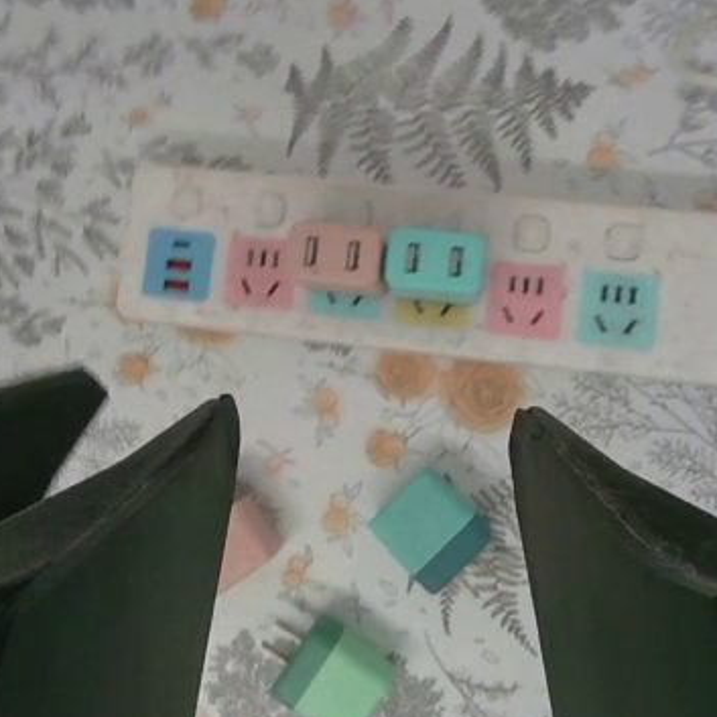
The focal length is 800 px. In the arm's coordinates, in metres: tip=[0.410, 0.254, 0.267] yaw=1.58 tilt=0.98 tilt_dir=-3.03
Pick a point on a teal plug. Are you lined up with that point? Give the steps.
Teal plug: pixel (433, 258)
Going straight down, the gripper lands at: (450, 410)
Gap right in the image ≈ -0.002 m
Gap up in the image ≈ 0.063 m
Image right, in the arm's axes = (cos(yaw), sin(yaw)) = (cos(1.58), sin(1.58)) = (-0.009, 1.000)
Image up, in the arm's axes = (-sin(yaw), cos(yaw)) = (-1.000, -0.009)
Move = gap right × image right + gap up × image up = -0.002 × (-0.009, 1.000) + 0.063 × (-1.000, -0.009) = (-0.063, -0.003) m
New position = tip + move = (0.410, 0.254) + (-0.063, -0.003) = (0.347, 0.251) m
Length of the move = √((-0.063)² + (-0.003)²) = 0.063 m
Lined up (within 0.02 m)? 0.063 ≥ 0.02, so no
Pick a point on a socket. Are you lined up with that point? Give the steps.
Socket: pixel (681, 273)
Going straight down, the gripper lands at: (450, 410)
Gap right in the image ≈ 0.106 m
Gap up in the image ≈ 0.063 m
Image right, in the arm's axes = (cos(yaw), sin(yaw)) = (cos(1.58), sin(1.58)) = (-0.009, 1.000)
Image up, in the arm's axes = (-sin(yaw), cos(yaw)) = (-1.000, -0.009)
Move = gap right × image right + gap up × image up = 0.106 × (-0.009, 1.000) + 0.063 × (-1.000, -0.009) = (-0.064, 0.105) m
New position = tip + move = (0.410, 0.254) + (-0.064, 0.105) = (0.346, 0.359) m
Length of the move = √((-0.064)² + 0.105²) = 0.123 m
Lined up (within 0.02 m)? 0.123 ≥ 0.02, so no
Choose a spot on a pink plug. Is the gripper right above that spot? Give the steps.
Pink plug: pixel (338, 256)
Going straight down, the gripper lands at: (450, 410)
Gap right in the image ≈ -0.042 m
Gap up in the image ≈ 0.064 m
Image right, in the arm's axes = (cos(yaw), sin(yaw)) = (cos(1.58), sin(1.58)) = (-0.009, 1.000)
Image up, in the arm's axes = (-sin(yaw), cos(yaw)) = (-1.000, -0.009)
Move = gap right × image right + gap up × image up = -0.042 × (-0.009, 1.000) + 0.064 × (-1.000, -0.009) = (-0.064, -0.043) m
New position = tip + move = (0.410, 0.254) + (-0.064, -0.043) = (0.346, 0.211) m
Length of the move = √((-0.064)² + (-0.043)²) = 0.077 m
Lined up (within 0.02 m)? 0.077 ≥ 0.02, so no
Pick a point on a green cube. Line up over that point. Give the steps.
Green cube: pixel (334, 677)
Going straight down, the gripper lands at: (450, 410)
Gap right in the image ≈ -0.052 m
Gap up in the image ≈ -0.125 m
Image right, in the arm's axes = (cos(yaw), sin(yaw)) = (cos(1.58), sin(1.58)) = (-0.009, 1.000)
Image up, in the arm's axes = (-sin(yaw), cos(yaw)) = (-1.000, -0.009)
Move = gap right × image right + gap up × image up = -0.052 × (-0.009, 1.000) + (-0.125) × (-1.000, -0.009) = (0.125, -0.051) m
New position = tip + move = (0.410, 0.254) + (0.125, -0.051) = (0.535, 0.203) m
Length of the move = √(0.125² + (-0.051)²) = 0.135 m
Lined up before the move (within 0.02 m)? 0.135 ≥ 0.02, so no
